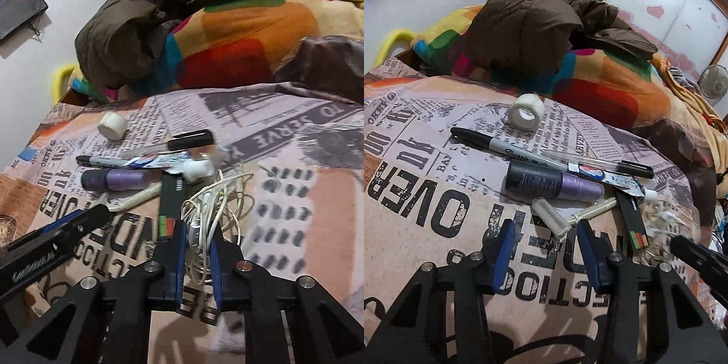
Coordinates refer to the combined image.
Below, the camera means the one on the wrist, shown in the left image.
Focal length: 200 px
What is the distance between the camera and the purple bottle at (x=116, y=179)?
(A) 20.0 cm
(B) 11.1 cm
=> A
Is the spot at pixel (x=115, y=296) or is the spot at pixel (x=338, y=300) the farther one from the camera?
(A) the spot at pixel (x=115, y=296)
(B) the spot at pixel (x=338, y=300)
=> B
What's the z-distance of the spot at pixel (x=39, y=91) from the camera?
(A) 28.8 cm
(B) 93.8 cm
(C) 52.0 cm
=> B
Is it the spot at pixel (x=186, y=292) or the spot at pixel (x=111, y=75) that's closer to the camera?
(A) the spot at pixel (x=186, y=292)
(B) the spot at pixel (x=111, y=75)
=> A
